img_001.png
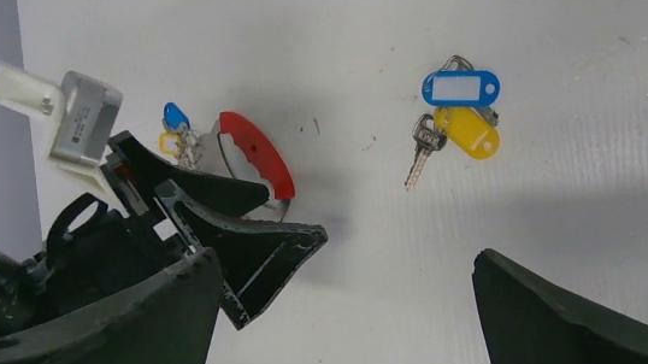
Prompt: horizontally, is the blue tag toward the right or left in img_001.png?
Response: Right

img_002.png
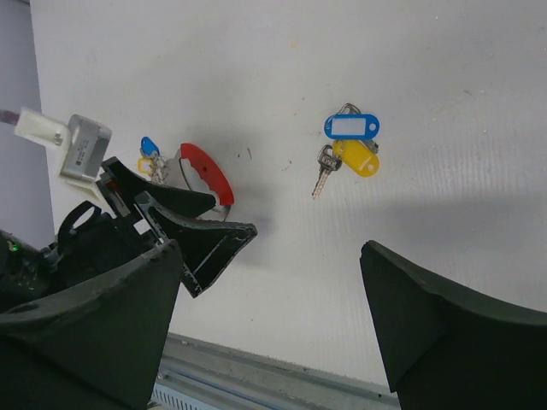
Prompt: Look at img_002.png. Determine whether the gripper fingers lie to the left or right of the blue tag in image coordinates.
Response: Left

